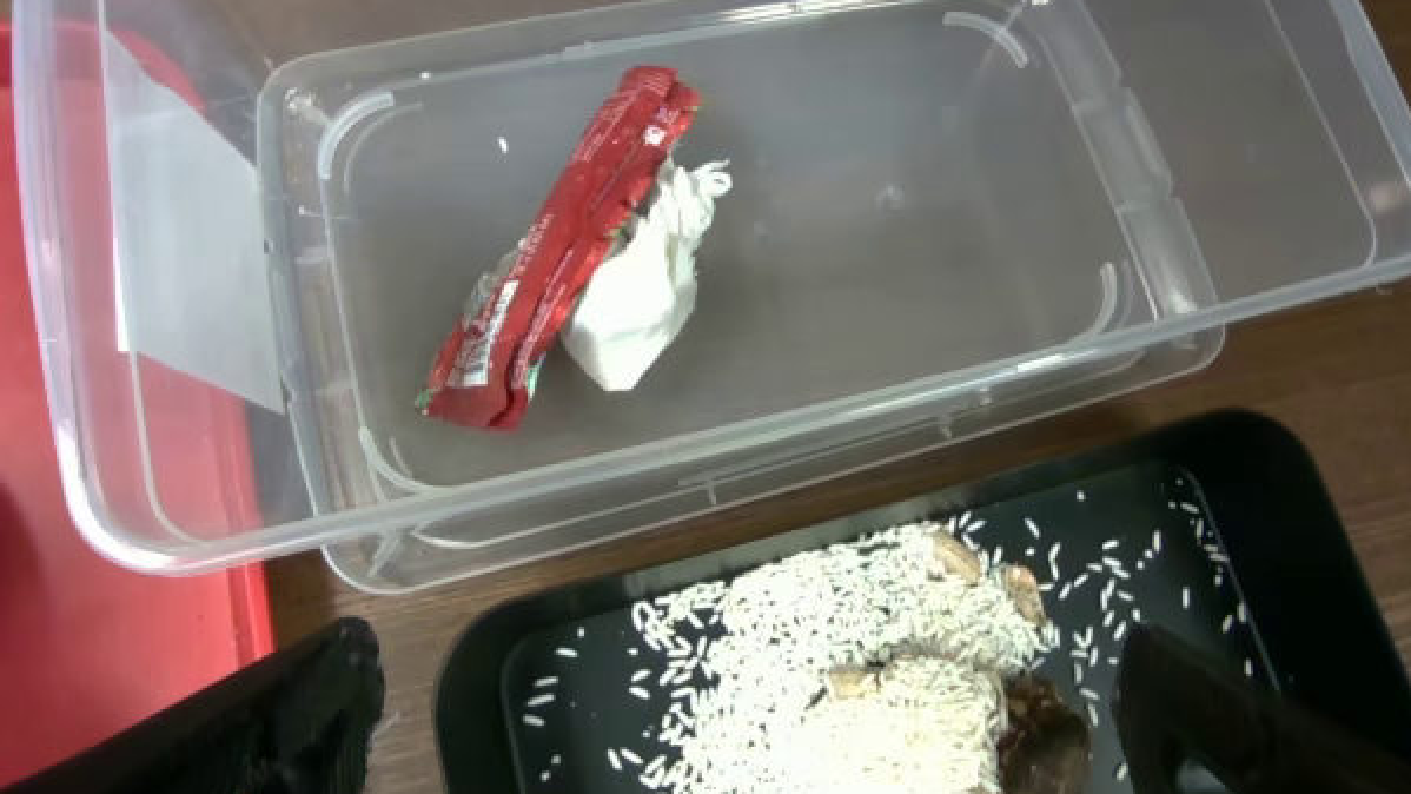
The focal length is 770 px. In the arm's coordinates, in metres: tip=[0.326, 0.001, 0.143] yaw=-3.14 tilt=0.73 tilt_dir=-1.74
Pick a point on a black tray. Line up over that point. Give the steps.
Black tray: pixel (1216, 474)
Spot straight below the gripper: (676, 626)
Gap right in the image ≈ 0.183 m
Gap up in the image ≈ 0.051 m
Image right, in the arm's axes = (cos(yaw), sin(yaw)) = (cos(-3.14), sin(-3.14)) = (-1.000, -0.002)
Image up, in the arm's axes = (-sin(yaw), cos(yaw)) = (0.002, -1.000)
Move = gap right × image right + gap up × image up = 0.183 × (-1.000, -0.002) + 0.051 × (0.002, -1.000) = (-0.183, -0.051) m
Goal = tip + move = (0.326, 0.001) + (-0.183, -0.051) = (0.143, -0.050) m
Length of the move = √((-0.183)² + (-0.051)²) = 0.190 m
Lined up to begin with (within 0.02 m)? 0.190 ≥ 0.02, so no
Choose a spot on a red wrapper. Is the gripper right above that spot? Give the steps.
Red wrapper: pixel (479, 387)
Spot straight below the gripper: (676, 626)
Gap right in the image ≈ -0.059 m
Gap up in the image ≈ 0.063 m
Image right, in the arm's axes = (cos(yaw), sin(yaw)) = (cos(-3.14), sin(-3.14)) = (-1.000, -0.002)
Image up, in the arm's axes = (-sin(yaw), cos(yaw)) = (0.002, -1.000)
Move = gap right × image right + gap up × image up = -0.059 × (-1.000, -0.002) + 0.063 × (0.002, -1.000) = (0.059, -0.063) m
Goal = tip + move = (0.326, 0.001) + (0.059, -0.063) = (0.385, -0.062) m
Length of the move = √(0.059² + (-0.063)²) = 0.086 m
Lined up (within 0.02 m)? 0.086 ≥ 0.02, so no
